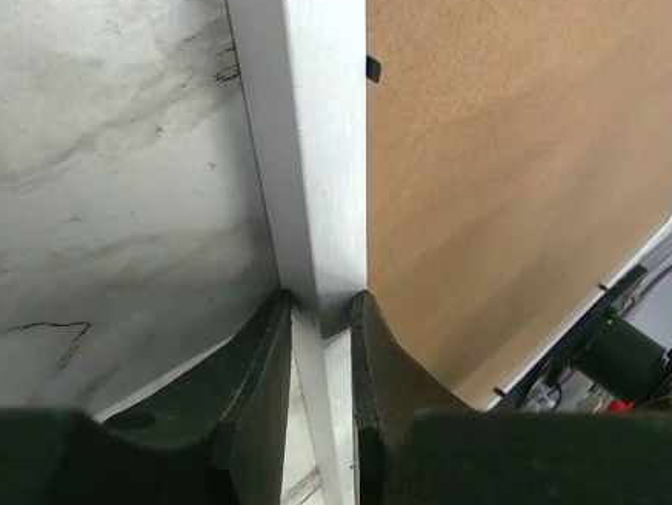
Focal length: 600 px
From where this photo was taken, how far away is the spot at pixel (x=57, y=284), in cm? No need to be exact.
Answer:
Around 10 cm.
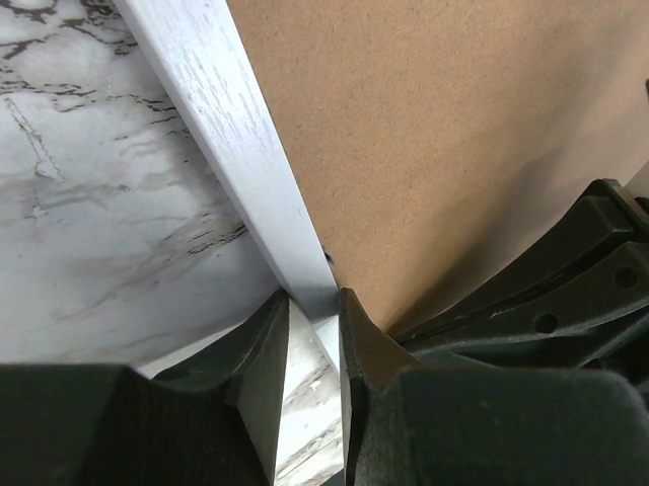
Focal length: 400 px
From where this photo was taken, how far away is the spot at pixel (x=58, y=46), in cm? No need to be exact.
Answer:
Around 7 cm.
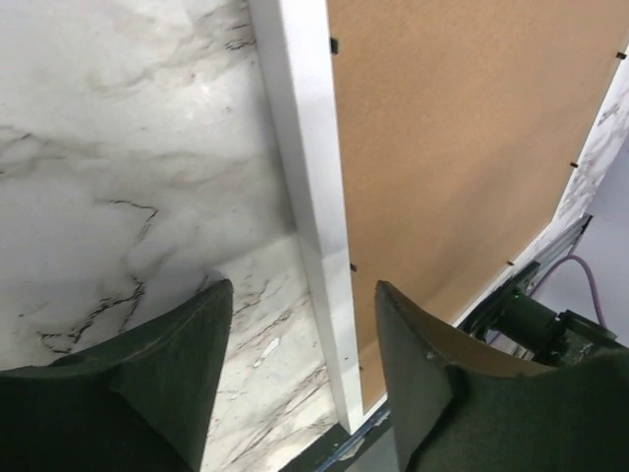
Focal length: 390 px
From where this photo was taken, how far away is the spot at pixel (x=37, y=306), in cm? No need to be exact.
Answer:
Around 11 cm.
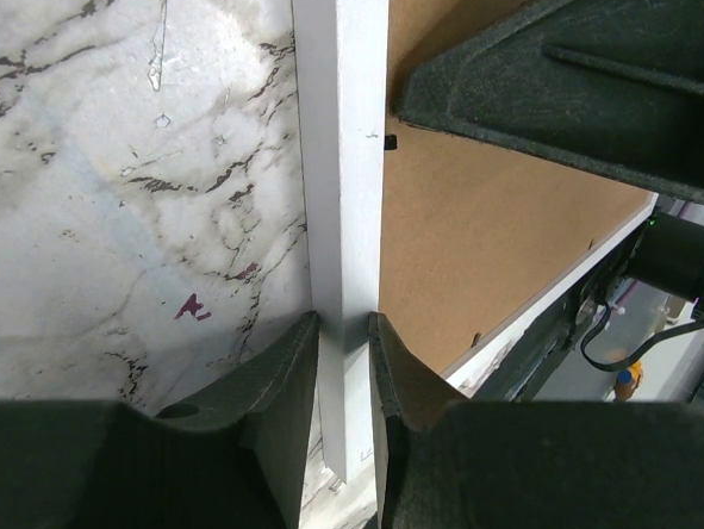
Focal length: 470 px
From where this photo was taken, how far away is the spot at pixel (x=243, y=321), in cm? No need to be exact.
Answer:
Around 13 cm.
